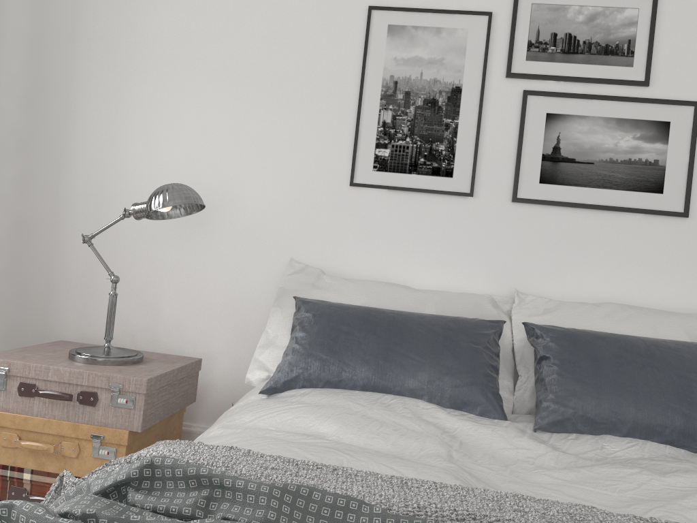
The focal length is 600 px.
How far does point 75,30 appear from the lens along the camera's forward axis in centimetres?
289

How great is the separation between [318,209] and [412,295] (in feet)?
2.05

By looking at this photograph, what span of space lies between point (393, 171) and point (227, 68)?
91 cm

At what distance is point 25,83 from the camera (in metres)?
2.92

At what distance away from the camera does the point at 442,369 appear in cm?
199

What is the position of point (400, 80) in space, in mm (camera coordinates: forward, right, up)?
(2681, 231, 806)

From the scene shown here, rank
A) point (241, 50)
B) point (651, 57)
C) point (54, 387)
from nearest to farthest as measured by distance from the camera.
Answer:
point (54, 387) < point (651, 57) < point (241, 50)

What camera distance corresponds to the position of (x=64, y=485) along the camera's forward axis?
1.16 m

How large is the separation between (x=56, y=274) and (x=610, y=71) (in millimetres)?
2671

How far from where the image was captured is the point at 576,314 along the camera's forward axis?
2.31m

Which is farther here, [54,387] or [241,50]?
[241,50]

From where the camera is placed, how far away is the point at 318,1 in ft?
9.00

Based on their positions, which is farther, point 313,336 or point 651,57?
point 651,57

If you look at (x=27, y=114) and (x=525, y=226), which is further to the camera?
(x=27, y=114)

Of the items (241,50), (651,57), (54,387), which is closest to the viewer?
(54,387)

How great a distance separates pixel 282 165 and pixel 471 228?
0.89 meters

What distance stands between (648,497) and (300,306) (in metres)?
1.30

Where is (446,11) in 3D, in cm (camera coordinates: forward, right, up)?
(265, 43, 110)

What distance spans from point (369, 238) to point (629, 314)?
1096 mm

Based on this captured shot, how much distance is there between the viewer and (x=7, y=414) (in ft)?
6.95

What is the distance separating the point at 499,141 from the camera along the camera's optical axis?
8.62ft

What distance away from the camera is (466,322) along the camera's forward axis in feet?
7.18

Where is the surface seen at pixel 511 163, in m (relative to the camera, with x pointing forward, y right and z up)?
(2.62, 0.71, 0.43)
